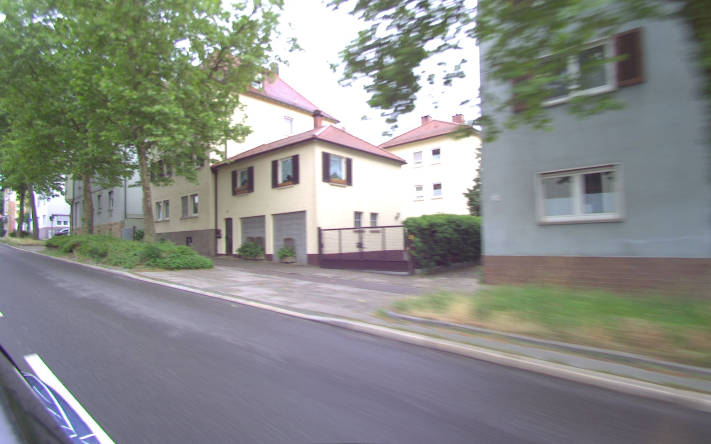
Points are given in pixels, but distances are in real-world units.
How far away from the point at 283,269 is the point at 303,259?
1642mm

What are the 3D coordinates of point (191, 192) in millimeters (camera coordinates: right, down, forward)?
(-10088, -1739, 23520)

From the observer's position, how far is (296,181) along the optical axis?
17392mm

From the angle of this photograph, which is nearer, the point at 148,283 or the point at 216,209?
the point at 148,283

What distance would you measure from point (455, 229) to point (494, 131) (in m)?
7.90

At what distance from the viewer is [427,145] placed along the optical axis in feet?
99.4

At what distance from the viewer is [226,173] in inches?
851

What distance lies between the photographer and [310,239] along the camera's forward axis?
54.7 ft

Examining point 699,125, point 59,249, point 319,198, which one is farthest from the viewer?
point 59,249

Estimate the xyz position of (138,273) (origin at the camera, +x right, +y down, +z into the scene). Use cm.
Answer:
(-675, 165, 1178)

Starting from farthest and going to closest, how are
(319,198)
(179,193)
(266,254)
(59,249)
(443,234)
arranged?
(179,193)
(59,249)
(266,254)
(319,198)
(443,234)

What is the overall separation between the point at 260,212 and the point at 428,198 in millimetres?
15575

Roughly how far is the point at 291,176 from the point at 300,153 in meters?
1.32

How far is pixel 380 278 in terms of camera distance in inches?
492

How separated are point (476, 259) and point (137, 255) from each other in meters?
13.9

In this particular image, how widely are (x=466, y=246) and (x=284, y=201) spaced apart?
8.62 meters

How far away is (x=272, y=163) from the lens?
18.5m

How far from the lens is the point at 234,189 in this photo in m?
20.4

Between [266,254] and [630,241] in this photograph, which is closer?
[630,241]

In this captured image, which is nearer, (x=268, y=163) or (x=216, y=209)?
(x=268, y=163)

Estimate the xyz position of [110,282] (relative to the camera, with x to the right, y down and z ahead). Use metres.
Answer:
(-6.81, 1.70, 10.49)

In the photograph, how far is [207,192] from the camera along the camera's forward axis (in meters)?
22.2

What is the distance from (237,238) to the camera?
20.7m
